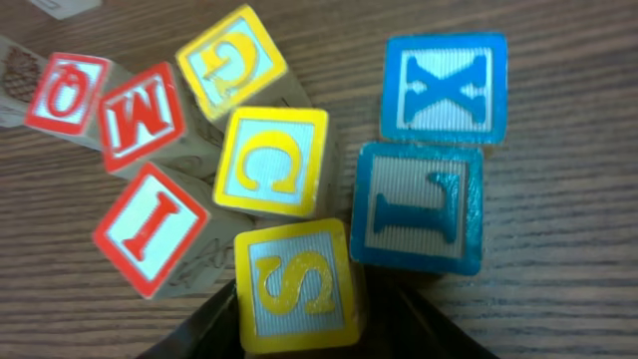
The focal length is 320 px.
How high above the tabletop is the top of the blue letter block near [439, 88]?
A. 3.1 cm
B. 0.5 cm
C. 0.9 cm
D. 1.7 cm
A
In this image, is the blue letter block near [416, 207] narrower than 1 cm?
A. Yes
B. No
B
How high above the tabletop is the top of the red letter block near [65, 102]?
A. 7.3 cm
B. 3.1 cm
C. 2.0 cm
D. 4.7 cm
B
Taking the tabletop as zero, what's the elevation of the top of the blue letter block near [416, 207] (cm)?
3.0 cm
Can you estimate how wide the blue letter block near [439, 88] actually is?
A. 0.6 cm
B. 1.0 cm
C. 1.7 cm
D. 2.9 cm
D
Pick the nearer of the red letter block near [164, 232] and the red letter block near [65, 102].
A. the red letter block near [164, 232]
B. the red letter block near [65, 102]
A
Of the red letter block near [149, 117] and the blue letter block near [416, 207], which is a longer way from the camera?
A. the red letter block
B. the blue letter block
A
